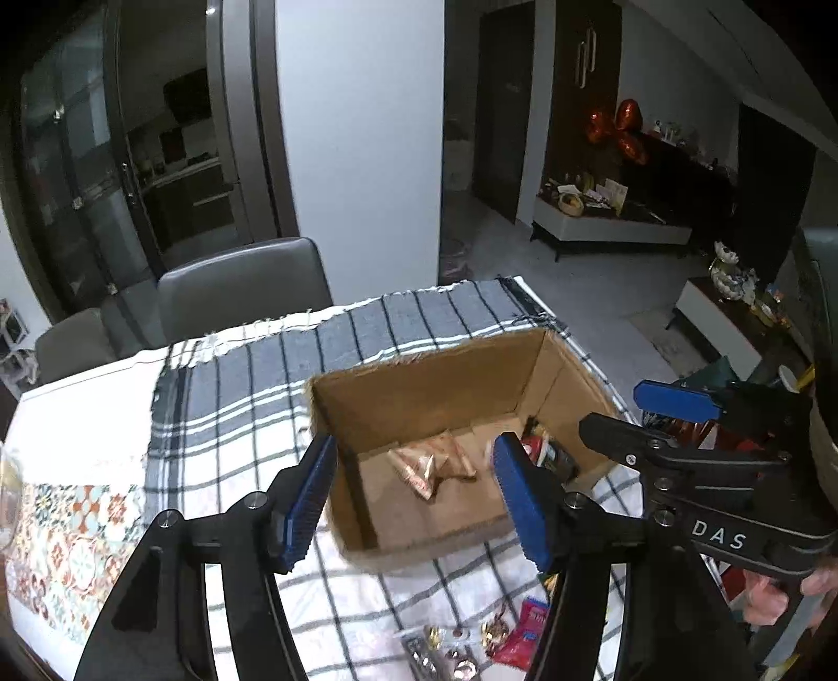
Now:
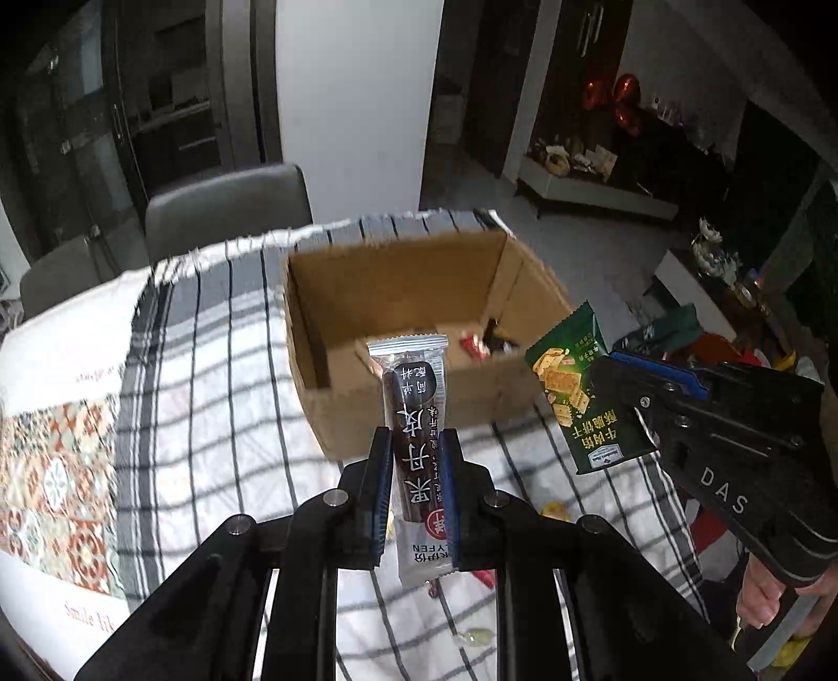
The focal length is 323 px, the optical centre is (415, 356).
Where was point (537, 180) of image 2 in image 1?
[552, 223]
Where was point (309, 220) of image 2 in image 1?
[328, 298]
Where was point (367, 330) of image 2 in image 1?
[399, 437]
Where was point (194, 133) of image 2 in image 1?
[208, 189]
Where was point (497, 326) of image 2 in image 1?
[536, 425]
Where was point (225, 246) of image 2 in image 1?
[243, 330]
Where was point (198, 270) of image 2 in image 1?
[216, 355]
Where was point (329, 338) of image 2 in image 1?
[360, 448]
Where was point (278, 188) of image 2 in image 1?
[293, 263]
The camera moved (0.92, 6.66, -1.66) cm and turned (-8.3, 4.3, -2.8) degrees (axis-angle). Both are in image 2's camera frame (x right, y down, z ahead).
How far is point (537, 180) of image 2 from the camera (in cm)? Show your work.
Same point in image 1: (552, 223)
Lens distortion: too large to triangulate
Depth ≈ 196.9 cm
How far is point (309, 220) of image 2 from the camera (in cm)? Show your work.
Same point in image 1: (328, 298)
Lens distortion: too large to triangulate
Depth ≈ 57.8 cm
